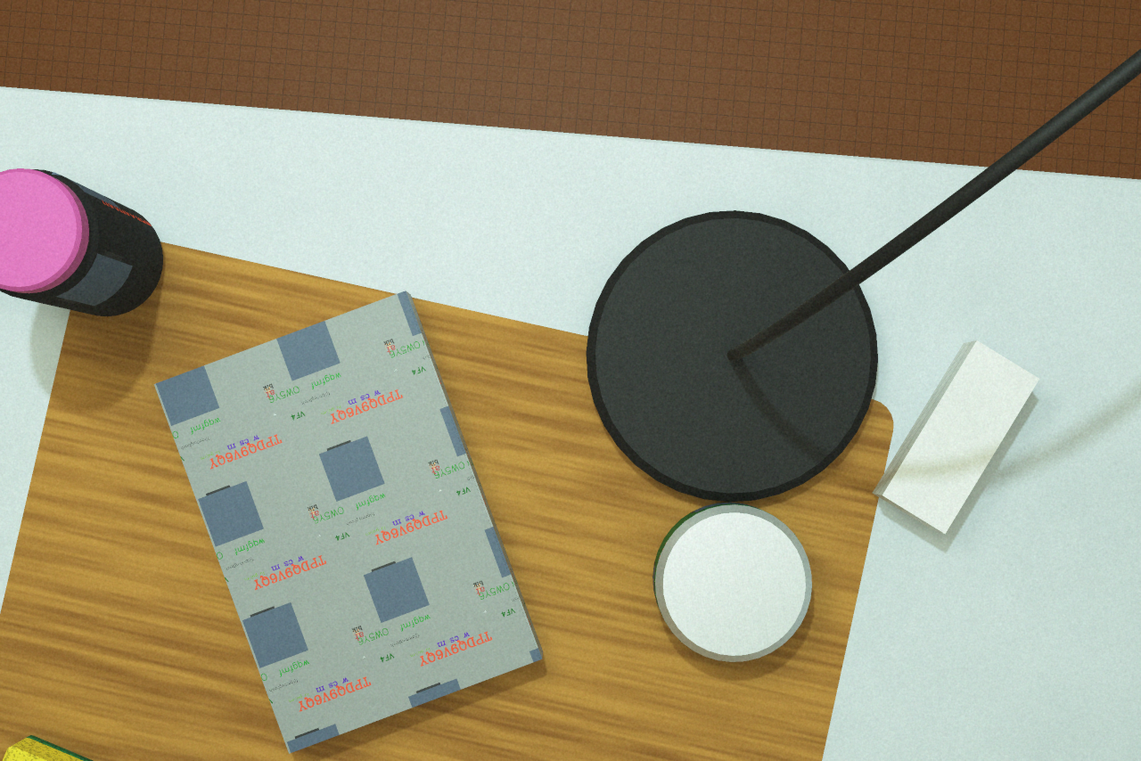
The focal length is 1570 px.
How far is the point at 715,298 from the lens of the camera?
34.26 inches

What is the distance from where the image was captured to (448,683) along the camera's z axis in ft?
2.81

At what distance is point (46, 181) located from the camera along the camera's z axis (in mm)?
745

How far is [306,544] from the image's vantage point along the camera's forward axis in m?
0.86

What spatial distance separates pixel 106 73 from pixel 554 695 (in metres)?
1.08

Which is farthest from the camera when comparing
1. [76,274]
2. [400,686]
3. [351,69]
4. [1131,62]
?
[351,69]

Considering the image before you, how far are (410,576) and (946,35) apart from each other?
108.5 centimetres

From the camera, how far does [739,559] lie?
0.85m

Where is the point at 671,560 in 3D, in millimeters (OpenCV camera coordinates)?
(55, 97, 849)

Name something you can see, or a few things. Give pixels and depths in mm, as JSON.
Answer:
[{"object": "jar", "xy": [73, 246], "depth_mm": 744}, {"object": "book", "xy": [348, 521], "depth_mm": 859}]

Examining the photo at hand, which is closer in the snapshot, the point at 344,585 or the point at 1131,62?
the point at 1131,62

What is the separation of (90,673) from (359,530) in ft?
0.58

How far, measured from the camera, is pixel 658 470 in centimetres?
86.8

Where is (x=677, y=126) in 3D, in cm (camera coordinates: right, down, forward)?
(11.6, -27.3, 169.6)

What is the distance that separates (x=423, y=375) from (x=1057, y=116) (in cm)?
39.7

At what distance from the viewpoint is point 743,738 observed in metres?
0.88

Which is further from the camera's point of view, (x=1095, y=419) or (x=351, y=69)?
(x=351, y=69)

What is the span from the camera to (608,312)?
34.26 inches
